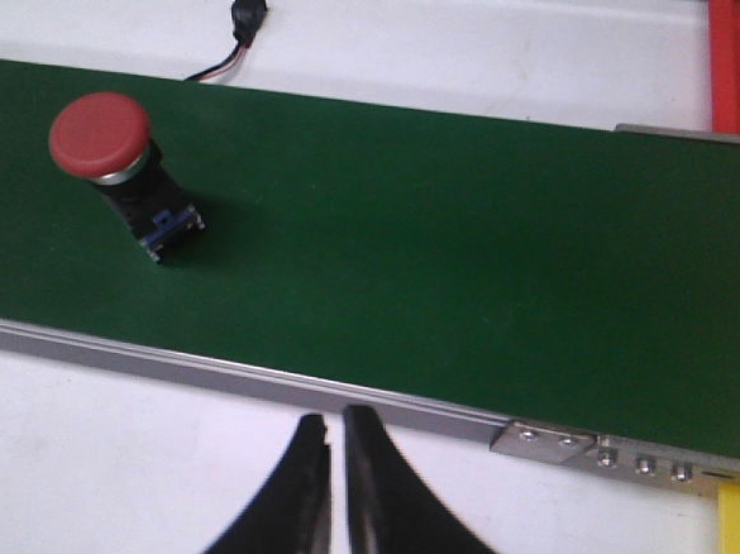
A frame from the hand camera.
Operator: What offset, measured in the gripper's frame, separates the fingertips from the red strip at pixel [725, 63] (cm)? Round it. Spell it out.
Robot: Twenty-two centimetres right, seven centimetres up, twenty-eight centimetres forward.
